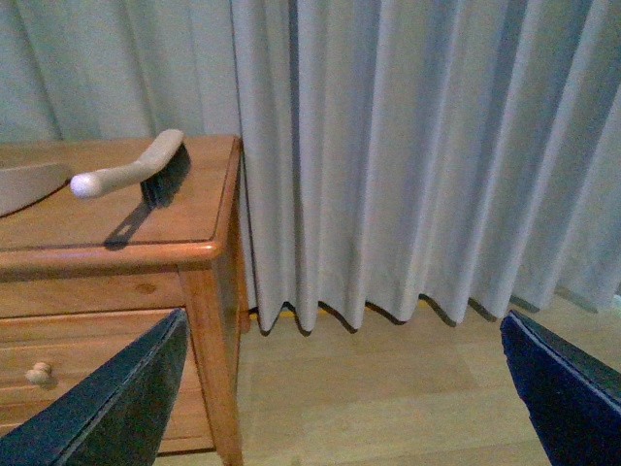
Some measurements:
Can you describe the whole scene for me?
A wooden cabinet with a drawer and a round knob stands on the left, with a pale-handled item that has a dark lower part resting on top. Pale grey curtains hang across the back above a light wood-look floor. Dark gripper fingers show at the lower left and right edges.
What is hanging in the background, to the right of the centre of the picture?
Pale grey curtains
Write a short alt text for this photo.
A wooden cabinet with a pale-handled object on top, beside long grey curtains.
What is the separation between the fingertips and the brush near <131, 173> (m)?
0.371 meters
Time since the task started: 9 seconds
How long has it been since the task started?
9 seconds
